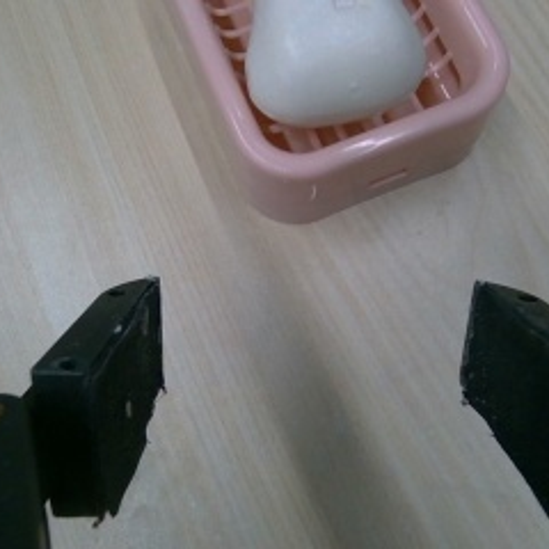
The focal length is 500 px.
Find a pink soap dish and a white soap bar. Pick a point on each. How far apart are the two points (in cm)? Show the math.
Pink soap dish: at (314, 170), depth ≈ 14.0 cm
White soap bar: at (337, 58), depth ≈ 13.3 cm
Offset in the image plane ≈ 2.9 cm
Depth offset = 14.0 - 13.3 = 0.7 cm
Straight-line distance = sqrt(offset in the image plane^2 + depth offset^2) = sqrt(2.9^2 + 0.7^2) = 3.0 cm
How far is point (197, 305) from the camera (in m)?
0.164
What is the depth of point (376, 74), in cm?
13.4
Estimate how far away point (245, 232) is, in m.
0.169
